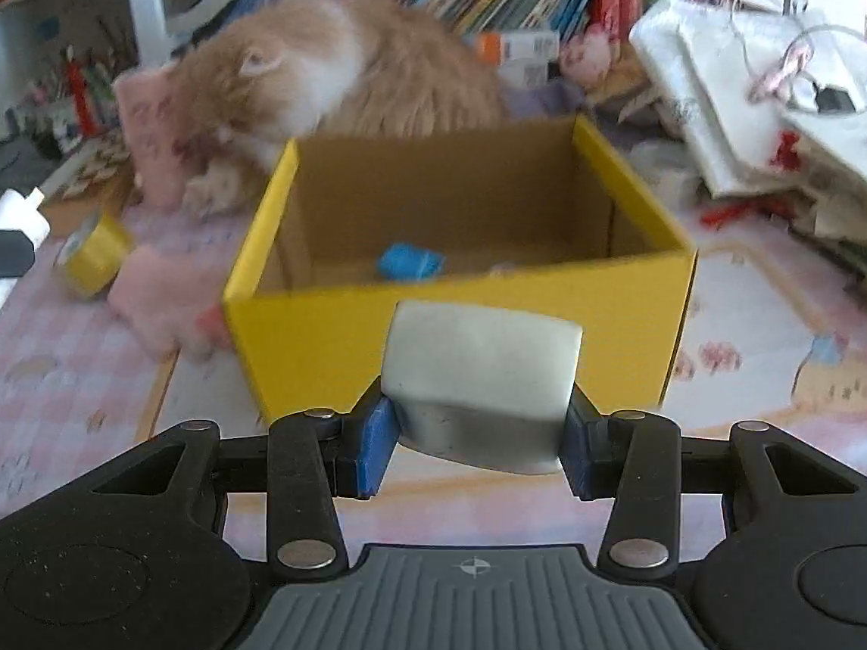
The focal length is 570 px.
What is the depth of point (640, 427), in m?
0.090
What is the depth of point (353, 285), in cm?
45.2
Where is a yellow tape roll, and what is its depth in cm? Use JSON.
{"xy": [101, 244], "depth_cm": 42.2}
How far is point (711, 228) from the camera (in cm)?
51.7
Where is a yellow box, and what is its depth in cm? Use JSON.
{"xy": [547, 200], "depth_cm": 47.6}
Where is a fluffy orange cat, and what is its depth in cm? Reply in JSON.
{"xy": [310, 63], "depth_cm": 49.7}
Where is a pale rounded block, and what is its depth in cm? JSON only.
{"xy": [479, 384], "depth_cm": 11.9}
